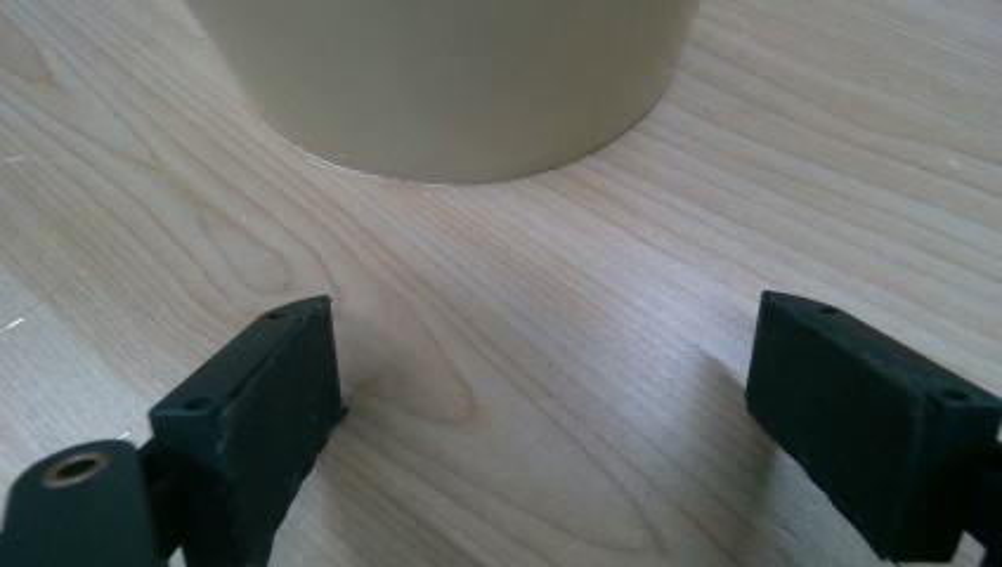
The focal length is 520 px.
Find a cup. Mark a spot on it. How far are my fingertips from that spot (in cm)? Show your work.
Where the fingertips would meet: pixel (540, 313), depth ≈ 11.2 cm
Cup: pixel (433, 90), depth ≈ 10.1 cm
Ahead = object depth - fingertip depth = 10.1 - 11.2 = -1.1 cm
Right of the fingertips ≈ -2.2 cm
Down from the fingertips ≈ -4.4 cm
Total distance = √(ahead² + right² + down²) = √((-1.1)² + (-2.2)² + (-4.4)²) = 5.0 cm
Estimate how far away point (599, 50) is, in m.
0.10
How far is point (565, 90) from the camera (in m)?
0.11
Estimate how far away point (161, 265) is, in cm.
11.6
